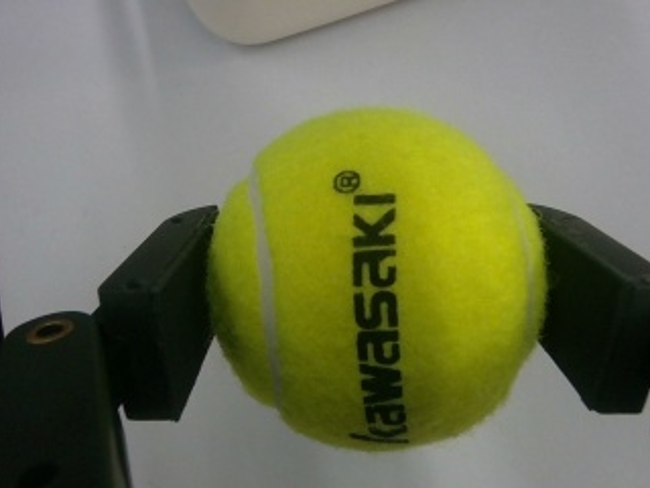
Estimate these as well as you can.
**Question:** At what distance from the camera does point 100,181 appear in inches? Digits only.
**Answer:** 9.4

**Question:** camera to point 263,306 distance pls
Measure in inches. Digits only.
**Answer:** 2.9

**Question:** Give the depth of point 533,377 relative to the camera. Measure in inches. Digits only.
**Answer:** 7.9

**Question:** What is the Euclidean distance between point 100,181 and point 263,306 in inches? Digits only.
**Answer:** 8.0

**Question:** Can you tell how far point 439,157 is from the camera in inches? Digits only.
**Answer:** 2.9

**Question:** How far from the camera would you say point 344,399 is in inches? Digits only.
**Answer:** 2.9

